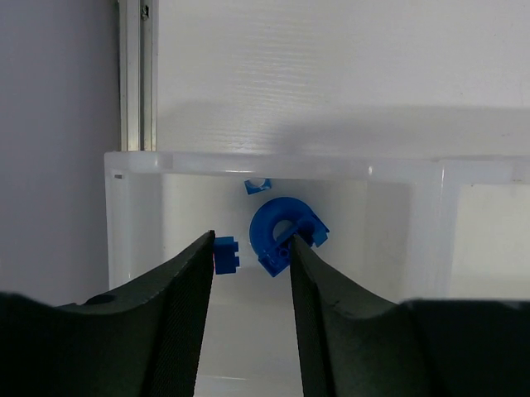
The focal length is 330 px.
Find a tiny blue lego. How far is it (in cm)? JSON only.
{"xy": [225, 247], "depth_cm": 14.2}
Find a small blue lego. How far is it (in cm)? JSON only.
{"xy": [252, 185], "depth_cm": 22.2}
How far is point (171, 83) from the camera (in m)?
0.22
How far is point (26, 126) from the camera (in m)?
0.17
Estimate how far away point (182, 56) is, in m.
0.22
